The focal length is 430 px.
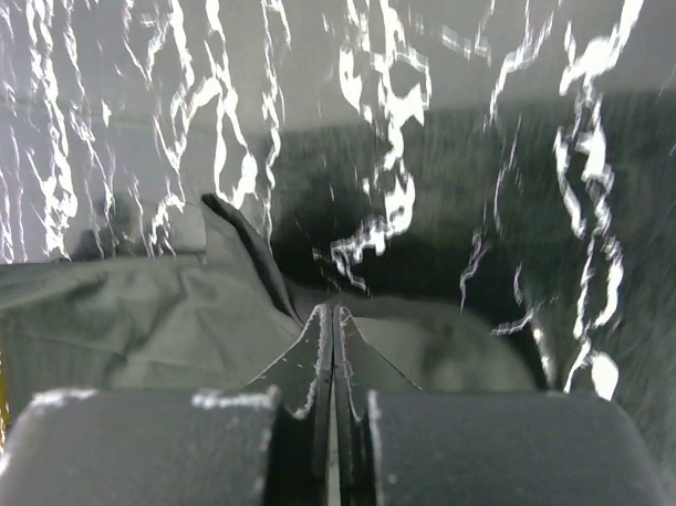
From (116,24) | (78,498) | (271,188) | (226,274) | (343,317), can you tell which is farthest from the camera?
(116,24)

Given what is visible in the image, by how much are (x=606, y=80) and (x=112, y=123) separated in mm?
340

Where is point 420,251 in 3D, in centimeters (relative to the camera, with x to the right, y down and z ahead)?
(4.4, -0.1, 22.9)

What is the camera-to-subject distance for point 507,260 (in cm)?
20.7

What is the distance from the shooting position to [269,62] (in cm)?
26.3

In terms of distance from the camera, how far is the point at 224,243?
291 millimetres

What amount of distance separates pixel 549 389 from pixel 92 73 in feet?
1.306

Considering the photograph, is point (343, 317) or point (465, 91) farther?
point (465, 91)

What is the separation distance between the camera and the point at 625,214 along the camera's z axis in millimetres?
181

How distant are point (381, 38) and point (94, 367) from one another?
38.2cm

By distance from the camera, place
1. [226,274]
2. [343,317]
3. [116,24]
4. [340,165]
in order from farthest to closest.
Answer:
[116,24] > [226,274] > [340,165] > [343,317]

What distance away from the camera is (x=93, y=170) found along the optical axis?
14.52 inches

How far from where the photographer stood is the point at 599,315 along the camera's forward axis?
190 mm

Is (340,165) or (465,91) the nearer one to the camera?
(465,91)

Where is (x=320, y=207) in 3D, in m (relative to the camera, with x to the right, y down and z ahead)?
(-0.010, -0.027, 0.257)

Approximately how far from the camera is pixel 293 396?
0.076m

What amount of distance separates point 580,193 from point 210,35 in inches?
9.53

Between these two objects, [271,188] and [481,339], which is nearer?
[481,339]

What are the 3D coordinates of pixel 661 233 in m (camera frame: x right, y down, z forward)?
(0.132, -0.008, 0.175)

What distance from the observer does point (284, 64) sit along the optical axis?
0.845 feet

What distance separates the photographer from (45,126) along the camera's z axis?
399 millimetres

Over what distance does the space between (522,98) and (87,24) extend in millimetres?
344
